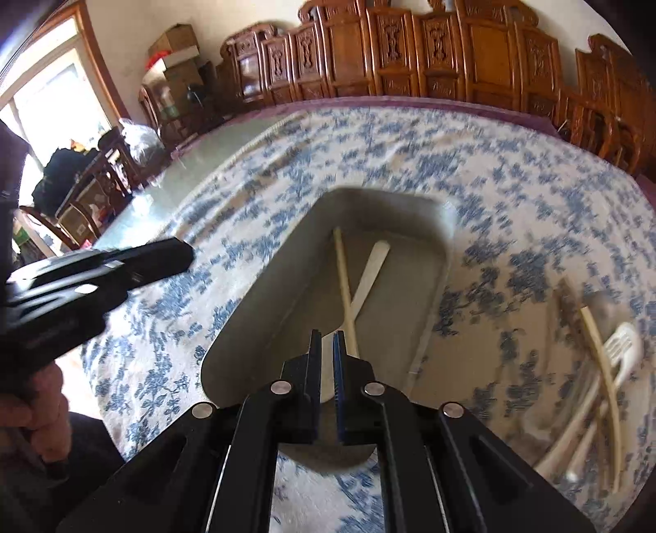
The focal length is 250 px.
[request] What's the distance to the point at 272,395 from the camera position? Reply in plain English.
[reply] The z-distance from the camera to the point at 272,395 is 0.075 metres.
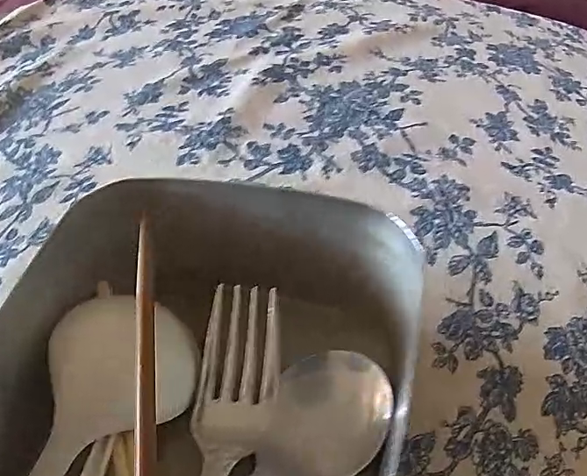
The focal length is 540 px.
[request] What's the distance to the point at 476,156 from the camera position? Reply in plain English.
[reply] The z-distance from the camera to the point at 476,156 is 0.300 metres.
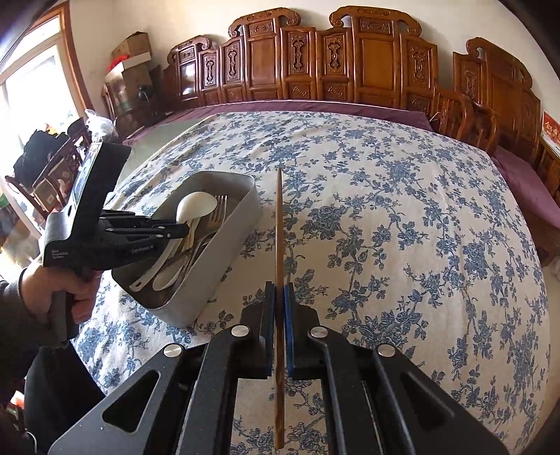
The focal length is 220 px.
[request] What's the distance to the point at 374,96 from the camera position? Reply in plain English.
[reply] The z-distance from the camera to the point at 374,96 is 0.923 metres.
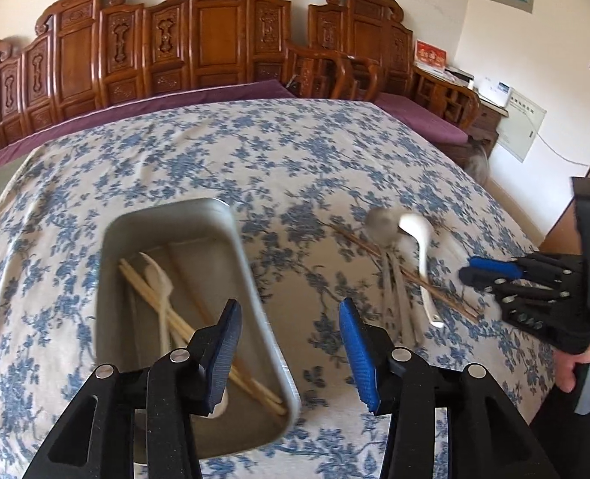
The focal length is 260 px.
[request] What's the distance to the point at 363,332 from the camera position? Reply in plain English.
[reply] The z-distance from the camera to the point at 363,332 is 0.090 metres.
